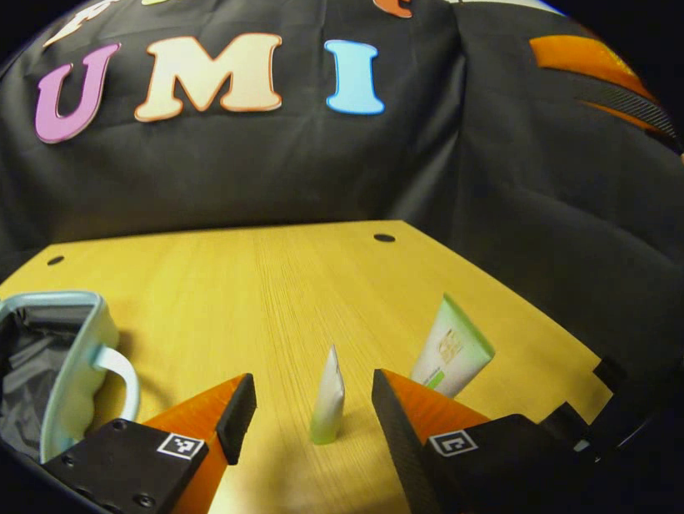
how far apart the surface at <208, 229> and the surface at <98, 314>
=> 18.3 inches
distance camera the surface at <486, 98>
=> 23.2 inches
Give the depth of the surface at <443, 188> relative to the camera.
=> 30.0 inches
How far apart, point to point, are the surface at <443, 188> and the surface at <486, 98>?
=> 15.0 inches
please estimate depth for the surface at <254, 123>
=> 20.6 inches
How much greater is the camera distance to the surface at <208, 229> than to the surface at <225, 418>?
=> 20.9 inches
